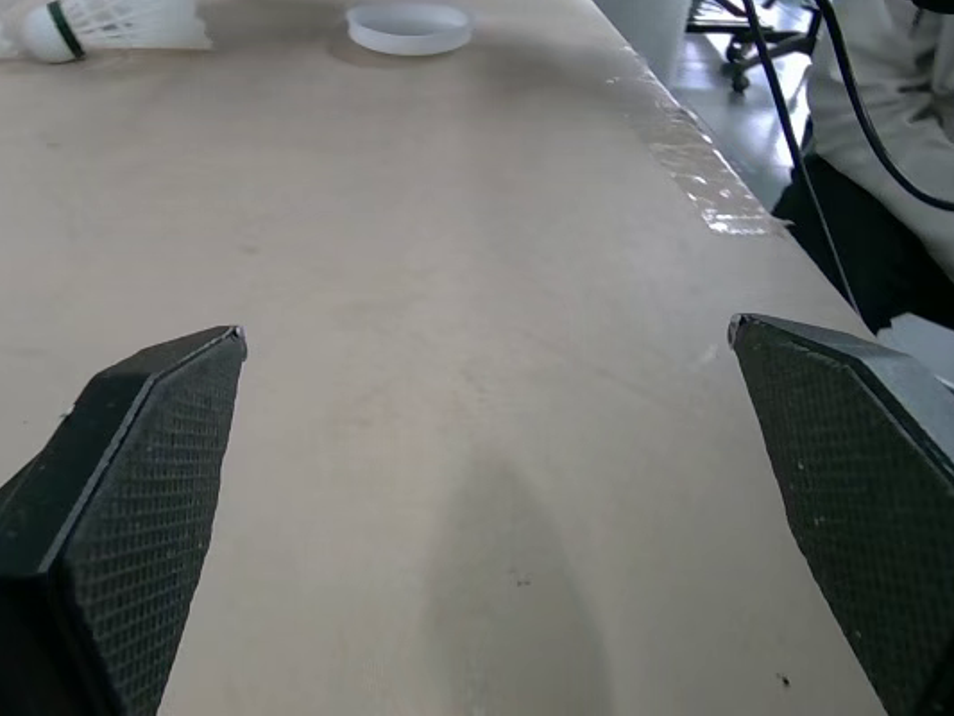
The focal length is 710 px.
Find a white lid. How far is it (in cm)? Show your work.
Pixel: (389, 27)
Endpoints: (349, 29), (471, 29)
Span in the image = 471 - 349 = 122 px
Real span ≈ 6.2 cm
Distance = focal length * real span / span in the image = 710 * 6.2 / 122 = 36.1 cm
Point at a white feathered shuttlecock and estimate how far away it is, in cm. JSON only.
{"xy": [138, 4], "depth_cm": 32.3}
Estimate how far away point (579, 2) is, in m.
0.450
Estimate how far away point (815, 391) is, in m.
0.080
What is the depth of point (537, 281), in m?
0.196
